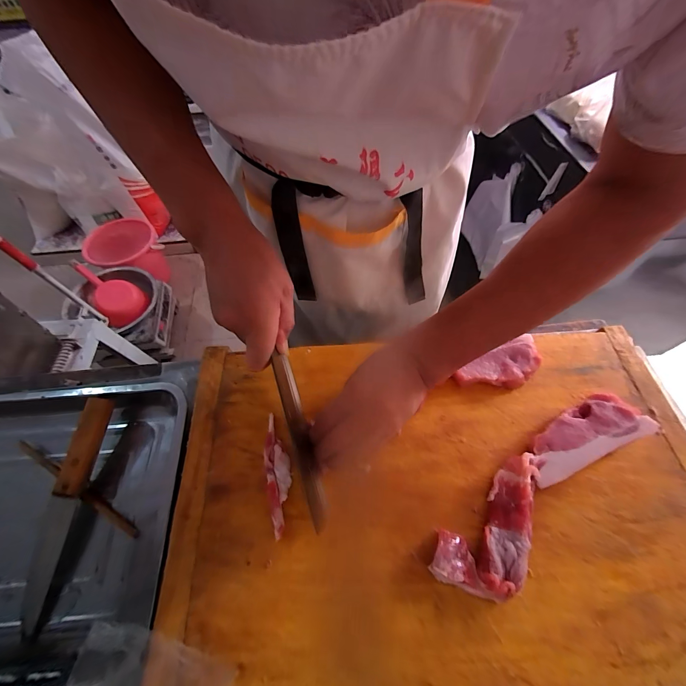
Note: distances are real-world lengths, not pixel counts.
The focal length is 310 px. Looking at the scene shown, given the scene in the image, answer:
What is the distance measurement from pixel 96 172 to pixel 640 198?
215.6cm

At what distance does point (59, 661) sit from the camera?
11.02 inches

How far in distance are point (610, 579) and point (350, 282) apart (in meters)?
0.429

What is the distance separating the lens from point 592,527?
31.2cm

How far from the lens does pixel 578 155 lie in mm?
687

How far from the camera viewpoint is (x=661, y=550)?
0.995ft

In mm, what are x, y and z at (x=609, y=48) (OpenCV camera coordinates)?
(140, -155, 162)

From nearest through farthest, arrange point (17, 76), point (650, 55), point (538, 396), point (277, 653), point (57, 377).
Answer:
1. point (650, 55)
2. point (277, 653)
3. point (538, 396)
4. point (57, 377)
5. point (17, 76)

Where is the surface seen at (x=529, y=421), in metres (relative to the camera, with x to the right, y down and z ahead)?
(0.222, 0.094, 0.366)

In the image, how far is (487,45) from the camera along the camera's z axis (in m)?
0.133

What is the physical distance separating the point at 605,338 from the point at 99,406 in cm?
66.8

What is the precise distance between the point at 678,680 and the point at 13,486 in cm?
68.4

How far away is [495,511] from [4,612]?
0.505 meters

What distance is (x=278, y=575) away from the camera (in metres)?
0.294

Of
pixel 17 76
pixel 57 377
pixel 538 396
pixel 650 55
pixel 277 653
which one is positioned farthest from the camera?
pixel 17 76

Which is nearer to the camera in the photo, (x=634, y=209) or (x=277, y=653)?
(x=634, y=209)

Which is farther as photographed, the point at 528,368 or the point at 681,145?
the point at 528,368

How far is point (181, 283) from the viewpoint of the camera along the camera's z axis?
68.15 inches

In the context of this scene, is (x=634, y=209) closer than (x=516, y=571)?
Yes

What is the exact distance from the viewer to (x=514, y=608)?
281mm

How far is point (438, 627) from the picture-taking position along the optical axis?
274 millimetres

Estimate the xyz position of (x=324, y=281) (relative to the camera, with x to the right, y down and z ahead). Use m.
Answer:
(-0.028, -0.090, 0.451)

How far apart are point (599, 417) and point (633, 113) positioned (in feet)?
0.946
